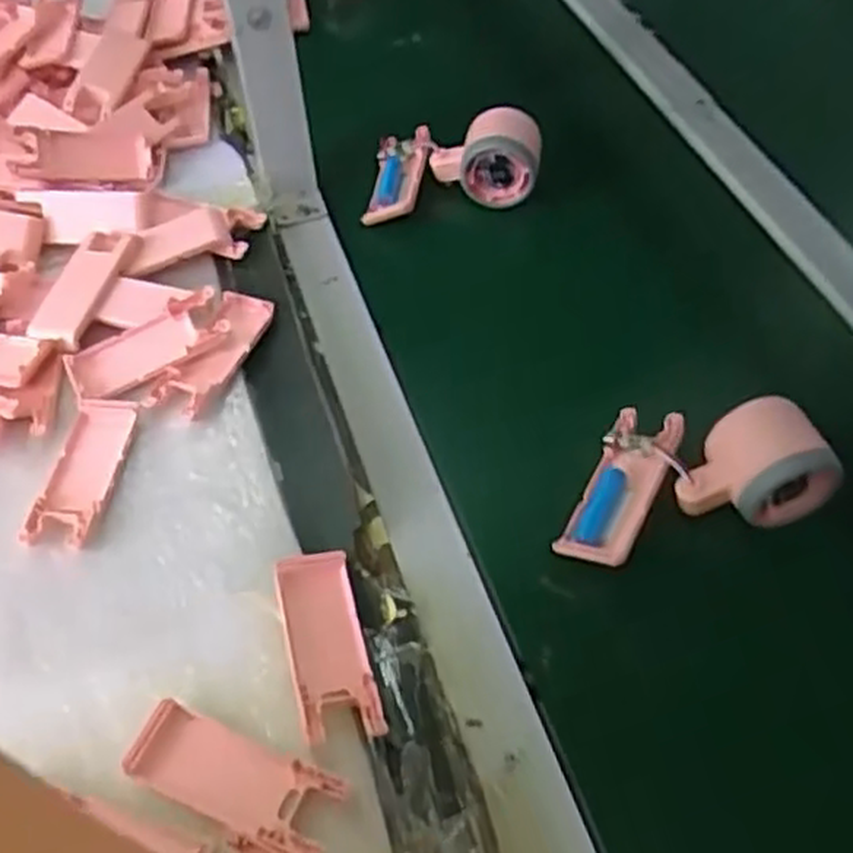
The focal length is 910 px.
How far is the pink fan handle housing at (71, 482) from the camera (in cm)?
54.8
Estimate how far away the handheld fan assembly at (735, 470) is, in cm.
51.1
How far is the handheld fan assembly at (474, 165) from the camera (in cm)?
69.8
